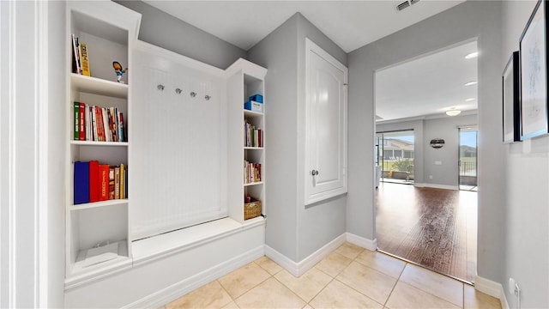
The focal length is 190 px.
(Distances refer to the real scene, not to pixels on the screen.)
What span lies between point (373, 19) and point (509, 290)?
251 centimetres

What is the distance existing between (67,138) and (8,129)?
64 centimetres

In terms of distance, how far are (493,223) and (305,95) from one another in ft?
6.39

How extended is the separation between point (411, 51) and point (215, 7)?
2.08 metres

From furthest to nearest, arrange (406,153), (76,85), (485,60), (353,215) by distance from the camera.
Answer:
1. (406,153)
2. (353,215)
3. (485,60)
4. (76,85)

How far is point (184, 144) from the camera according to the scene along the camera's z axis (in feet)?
6.33

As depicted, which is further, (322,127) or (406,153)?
(406,153)

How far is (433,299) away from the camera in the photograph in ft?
5.04

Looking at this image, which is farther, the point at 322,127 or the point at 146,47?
the point at 322,127

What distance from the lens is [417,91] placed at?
4.27 m

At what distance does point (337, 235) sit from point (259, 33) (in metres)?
2.63

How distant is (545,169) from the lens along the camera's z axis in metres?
0.81

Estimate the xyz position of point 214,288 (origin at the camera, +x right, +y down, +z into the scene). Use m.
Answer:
(-0.54, 1.19, 1.67)

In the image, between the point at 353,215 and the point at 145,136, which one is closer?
the point at 145,136

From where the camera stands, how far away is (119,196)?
139 cm

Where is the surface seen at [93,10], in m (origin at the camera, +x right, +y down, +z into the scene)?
(-1.20, -0.95, 1.24)

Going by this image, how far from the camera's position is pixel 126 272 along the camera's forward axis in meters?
1.36

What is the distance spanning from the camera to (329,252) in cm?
225

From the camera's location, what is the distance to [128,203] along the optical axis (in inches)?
54.1

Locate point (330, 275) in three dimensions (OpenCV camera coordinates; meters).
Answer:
(0.56, 1.19, 1.86)

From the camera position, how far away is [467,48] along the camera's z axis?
2.55 meters

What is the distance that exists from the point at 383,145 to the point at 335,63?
23.8 feet

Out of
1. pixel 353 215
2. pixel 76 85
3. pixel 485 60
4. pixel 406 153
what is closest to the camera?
pixel 76 85
